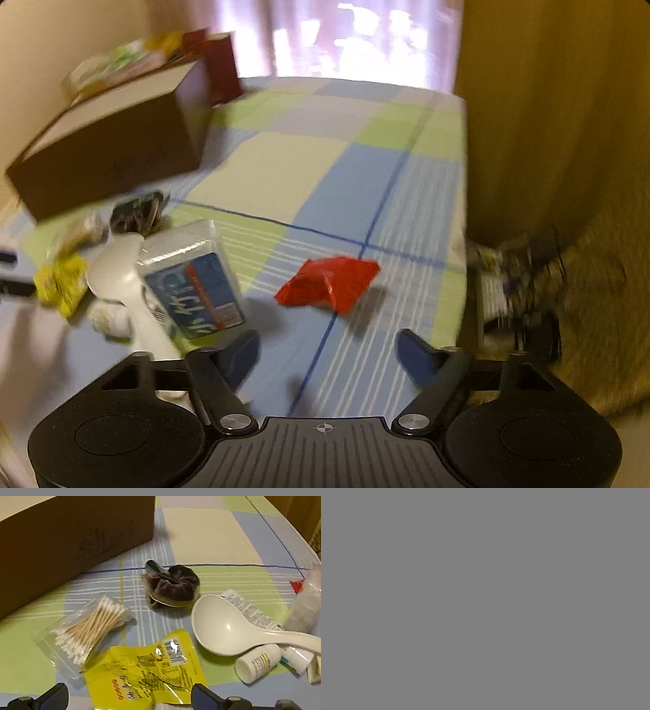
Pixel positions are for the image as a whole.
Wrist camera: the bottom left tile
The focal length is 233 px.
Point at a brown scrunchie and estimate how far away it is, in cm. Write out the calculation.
Pixel: (173, 584)
Edge pixels: (143, 584), (200, 584)
Size in pixels = 200 - 143 = 57 px
Actual size ≈ 6.3 cm
Distance = focal length · actual size / size in pixels = 233 · 6.3 / 57 = 25.8 cm
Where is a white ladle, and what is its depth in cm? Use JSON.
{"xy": [229, 628], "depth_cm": 22.5}
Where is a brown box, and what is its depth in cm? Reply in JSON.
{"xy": [17, 550], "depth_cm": 21.1}
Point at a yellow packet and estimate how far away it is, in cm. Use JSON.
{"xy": [148, 678], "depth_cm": 20.1}
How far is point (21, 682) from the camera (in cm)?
21.8
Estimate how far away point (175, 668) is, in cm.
20.6
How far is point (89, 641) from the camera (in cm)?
22.0
